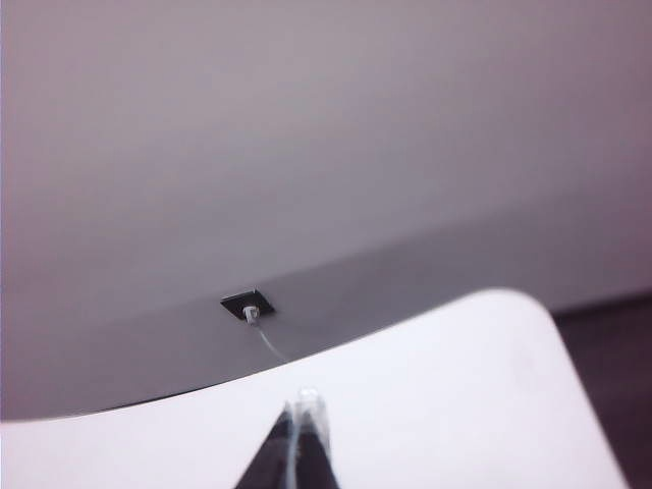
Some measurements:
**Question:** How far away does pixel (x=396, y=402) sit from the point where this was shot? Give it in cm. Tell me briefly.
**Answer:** Maybe 40.8 cm.

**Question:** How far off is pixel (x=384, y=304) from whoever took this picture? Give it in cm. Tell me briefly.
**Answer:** 99.2 cm or so.

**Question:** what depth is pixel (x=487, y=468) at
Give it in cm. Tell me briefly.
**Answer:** 34.9 cm.

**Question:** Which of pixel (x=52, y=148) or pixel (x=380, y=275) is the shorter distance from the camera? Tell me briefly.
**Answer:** Pretty sure it's pixel (x=52, y=148).

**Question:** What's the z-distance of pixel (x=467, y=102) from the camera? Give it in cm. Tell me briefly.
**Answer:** Around 65.3 cm.

